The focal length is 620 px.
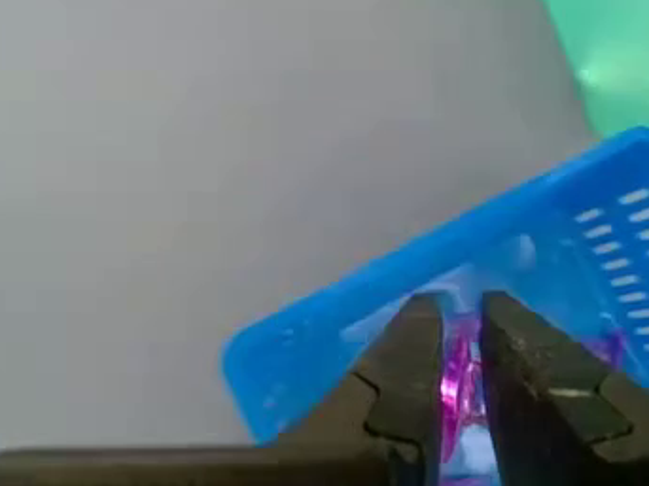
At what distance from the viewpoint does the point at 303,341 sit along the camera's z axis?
201 mm

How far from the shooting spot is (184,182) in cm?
22.6

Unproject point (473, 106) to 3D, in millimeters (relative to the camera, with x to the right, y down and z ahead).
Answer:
(61, -55, 242)

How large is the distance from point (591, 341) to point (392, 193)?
3.80 inches

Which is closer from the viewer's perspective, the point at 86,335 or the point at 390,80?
the point at 86,335

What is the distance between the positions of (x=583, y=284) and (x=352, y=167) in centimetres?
10.2

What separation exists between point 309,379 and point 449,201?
8.5 centimetres

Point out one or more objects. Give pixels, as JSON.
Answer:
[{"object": "purple trinket", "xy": [456, 388]}]

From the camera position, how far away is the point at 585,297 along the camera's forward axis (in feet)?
0.76

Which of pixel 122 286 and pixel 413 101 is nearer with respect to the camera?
pixel 122 286

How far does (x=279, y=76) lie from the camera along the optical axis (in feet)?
0.77

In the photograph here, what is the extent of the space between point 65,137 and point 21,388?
8.5 centimetres

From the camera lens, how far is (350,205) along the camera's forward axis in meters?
0.23

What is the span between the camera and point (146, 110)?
228 millimetres

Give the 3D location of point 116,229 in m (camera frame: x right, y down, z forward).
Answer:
(-0.071, -0.005, 0.221)

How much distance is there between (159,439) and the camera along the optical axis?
212 mm

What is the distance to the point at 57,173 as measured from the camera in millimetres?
222

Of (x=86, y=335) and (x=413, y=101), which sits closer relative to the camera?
(x=86, y=335)
